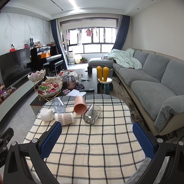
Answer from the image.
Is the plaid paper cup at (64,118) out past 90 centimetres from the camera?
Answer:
No
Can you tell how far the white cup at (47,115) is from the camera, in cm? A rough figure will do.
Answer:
41 centimetres
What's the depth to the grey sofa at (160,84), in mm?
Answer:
995 millimetres
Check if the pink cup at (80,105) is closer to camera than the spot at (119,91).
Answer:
Yes
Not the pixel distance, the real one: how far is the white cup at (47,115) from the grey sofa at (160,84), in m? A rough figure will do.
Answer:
1.38 metres
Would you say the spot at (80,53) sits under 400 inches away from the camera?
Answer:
Yes
